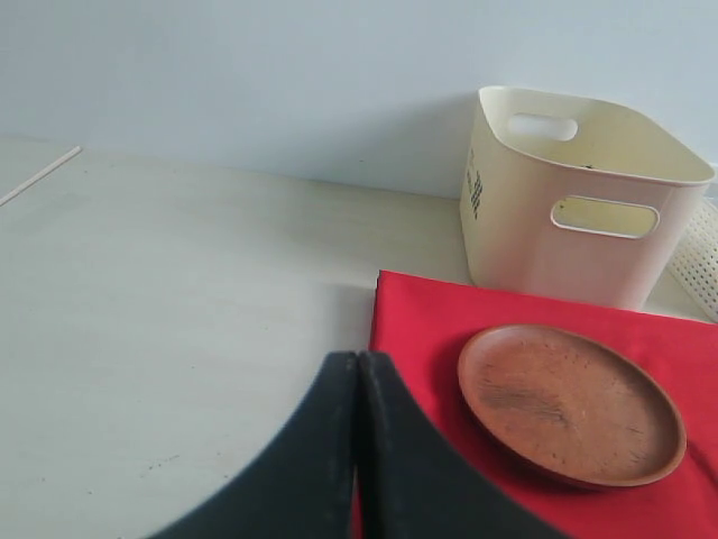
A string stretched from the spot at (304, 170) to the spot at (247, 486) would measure 0.642 m.
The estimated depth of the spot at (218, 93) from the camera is 0.655 m.
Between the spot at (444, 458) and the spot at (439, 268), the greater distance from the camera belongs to the spot at (439, 268).
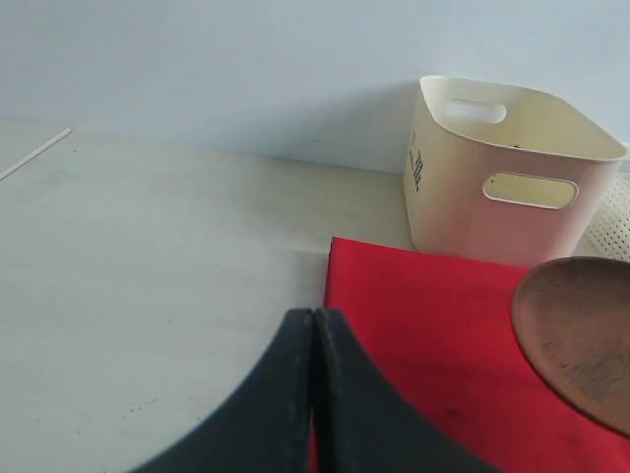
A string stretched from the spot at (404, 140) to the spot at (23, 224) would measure 0.470 m.
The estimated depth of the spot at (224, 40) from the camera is 0.626 m.
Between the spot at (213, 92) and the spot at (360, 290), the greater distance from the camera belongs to the spot at (213, 92).
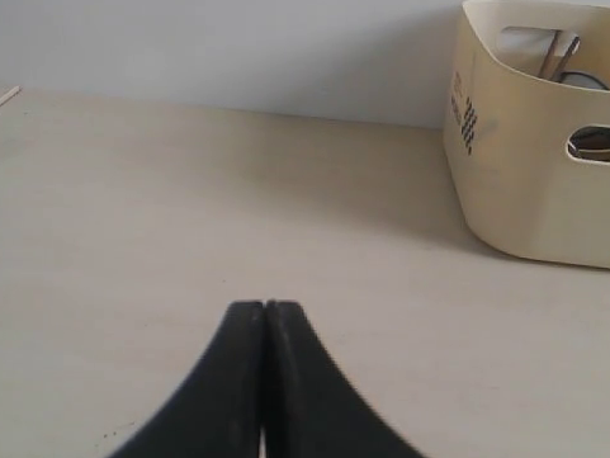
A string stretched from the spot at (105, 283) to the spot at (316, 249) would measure 0.156 m.
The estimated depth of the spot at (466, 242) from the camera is 0.502 m.
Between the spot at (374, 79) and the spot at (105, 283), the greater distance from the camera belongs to the spot at (374, 79).
